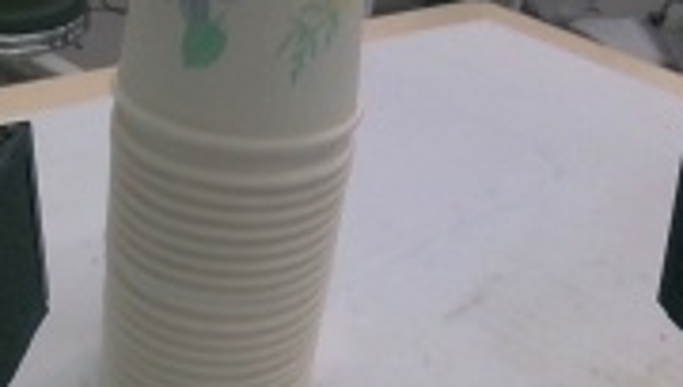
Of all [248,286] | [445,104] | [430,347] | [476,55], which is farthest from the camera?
[476,55]

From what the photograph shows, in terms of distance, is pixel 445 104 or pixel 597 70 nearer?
pixel 445 104

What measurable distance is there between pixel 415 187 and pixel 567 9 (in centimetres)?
293.5

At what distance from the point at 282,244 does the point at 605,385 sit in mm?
162

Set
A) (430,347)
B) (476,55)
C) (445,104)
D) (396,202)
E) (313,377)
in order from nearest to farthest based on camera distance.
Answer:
1. (313,377)
2. (430,347)
3. (396,202)
4. (445,104)
5. (476,55)

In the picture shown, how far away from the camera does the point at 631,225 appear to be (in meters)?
0.45

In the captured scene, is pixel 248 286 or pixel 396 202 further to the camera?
pixel 396 202

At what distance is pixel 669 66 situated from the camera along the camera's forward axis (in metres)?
2.06

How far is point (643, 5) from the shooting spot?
3.41m

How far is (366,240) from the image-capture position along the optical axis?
38.7cm

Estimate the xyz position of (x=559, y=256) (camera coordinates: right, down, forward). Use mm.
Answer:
(104, 30, 404)

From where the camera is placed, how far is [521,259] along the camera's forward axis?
396 millimetres

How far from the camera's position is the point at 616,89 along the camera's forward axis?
63.5cm

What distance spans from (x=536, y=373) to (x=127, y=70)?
7.79 inches

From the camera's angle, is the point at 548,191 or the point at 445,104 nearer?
the point at 548,191

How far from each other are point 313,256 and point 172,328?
0.05m

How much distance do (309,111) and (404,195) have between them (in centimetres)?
21.8

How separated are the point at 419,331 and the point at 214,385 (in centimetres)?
10.9

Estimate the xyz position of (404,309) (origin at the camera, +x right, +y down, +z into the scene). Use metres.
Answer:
(0.025, 0.048, 0.346)

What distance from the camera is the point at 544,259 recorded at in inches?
15.74

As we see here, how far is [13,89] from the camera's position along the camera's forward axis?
0.46 m

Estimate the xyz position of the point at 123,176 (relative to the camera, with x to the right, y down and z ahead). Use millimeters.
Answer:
(-63, -5, 233)

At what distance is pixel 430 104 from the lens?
544 mm
